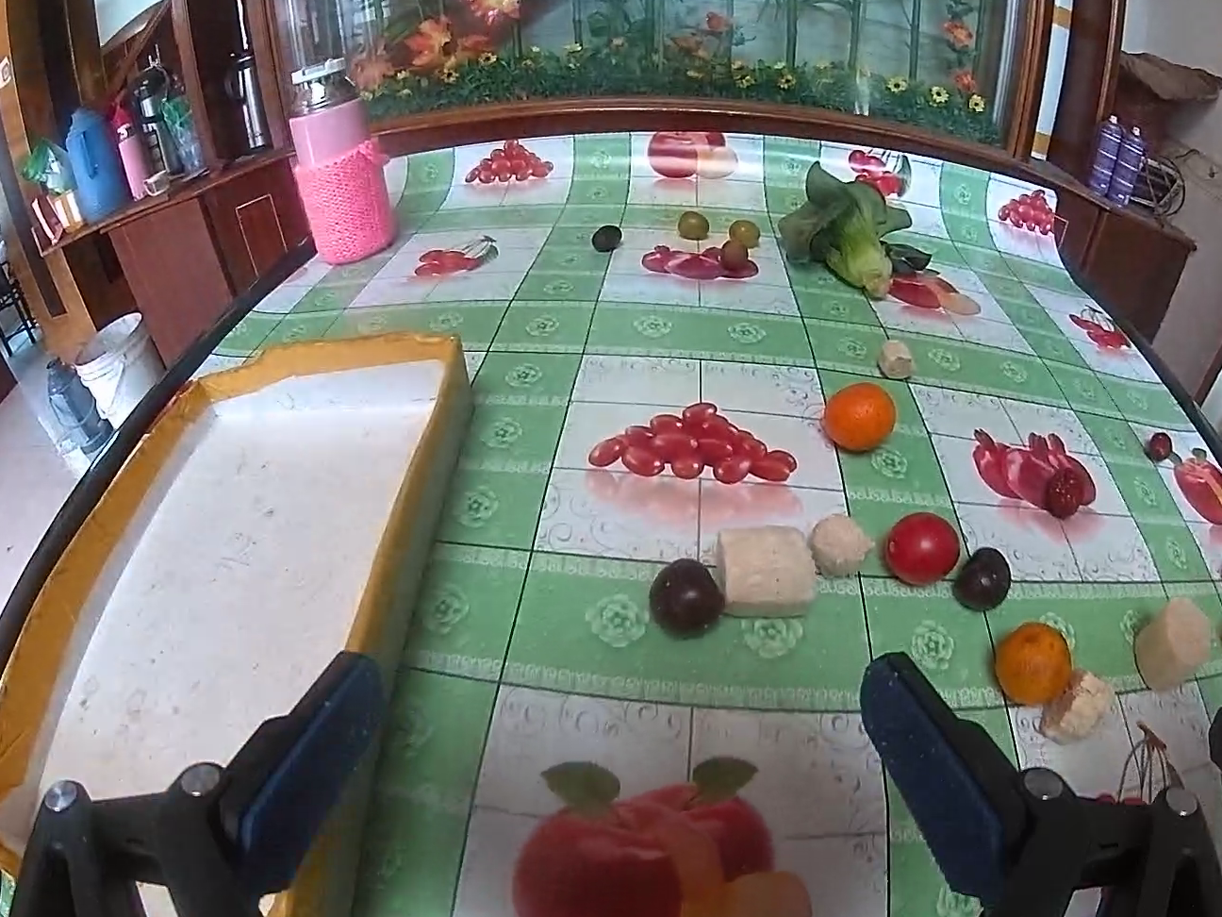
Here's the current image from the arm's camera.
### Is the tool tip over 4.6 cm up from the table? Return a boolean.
true

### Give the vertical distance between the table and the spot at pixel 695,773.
about 0.0 cm

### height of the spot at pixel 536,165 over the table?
about 2.7 cm

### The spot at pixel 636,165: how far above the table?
about 2.7 cm

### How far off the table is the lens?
about 18.9 cm

